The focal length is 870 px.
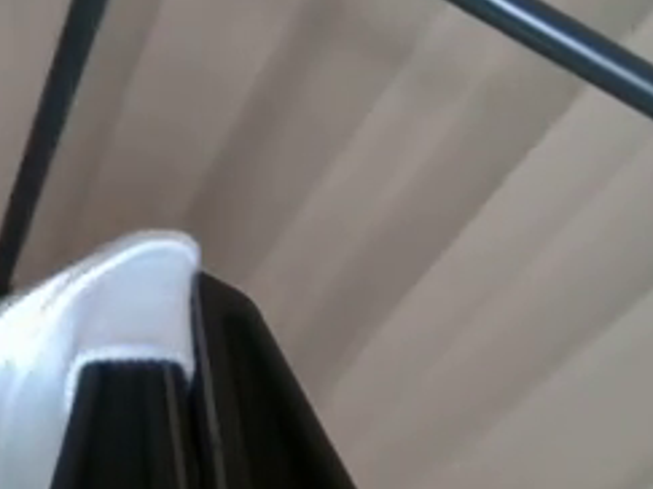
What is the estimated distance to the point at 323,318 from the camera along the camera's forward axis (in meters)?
1.100

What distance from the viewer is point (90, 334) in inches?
4.20

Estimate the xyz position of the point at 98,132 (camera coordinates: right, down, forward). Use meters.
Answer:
(-0.261, -0.131, 0.996)

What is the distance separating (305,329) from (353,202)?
0.201 metres

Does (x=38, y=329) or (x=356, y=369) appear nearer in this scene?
(x=38, y=329)

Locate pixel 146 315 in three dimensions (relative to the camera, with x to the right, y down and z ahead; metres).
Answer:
(-0.022, 0.009, 0.108)

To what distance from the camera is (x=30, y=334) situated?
4.75 inches

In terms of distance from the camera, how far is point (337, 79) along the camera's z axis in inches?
36.23

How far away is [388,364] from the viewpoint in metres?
1.110

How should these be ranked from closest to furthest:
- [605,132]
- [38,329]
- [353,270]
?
[38,329], [605,132], [353,270]

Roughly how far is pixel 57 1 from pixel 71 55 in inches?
20.46

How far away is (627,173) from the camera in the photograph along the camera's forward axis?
2.927 feet

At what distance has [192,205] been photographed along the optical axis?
106.1 centimetres

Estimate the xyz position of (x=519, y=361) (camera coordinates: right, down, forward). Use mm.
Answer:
(209, 133, 1050)

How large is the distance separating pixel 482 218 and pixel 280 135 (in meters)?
0.224

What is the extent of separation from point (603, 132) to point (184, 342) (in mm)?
818

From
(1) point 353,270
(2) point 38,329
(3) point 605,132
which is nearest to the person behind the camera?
(2) point 38,329

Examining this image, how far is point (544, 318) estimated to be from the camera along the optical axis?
100.8 cm

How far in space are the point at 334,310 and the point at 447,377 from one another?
155mm

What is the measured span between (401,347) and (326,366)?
0.107m

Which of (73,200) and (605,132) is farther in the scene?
(73,200)

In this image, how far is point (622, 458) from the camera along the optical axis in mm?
1084
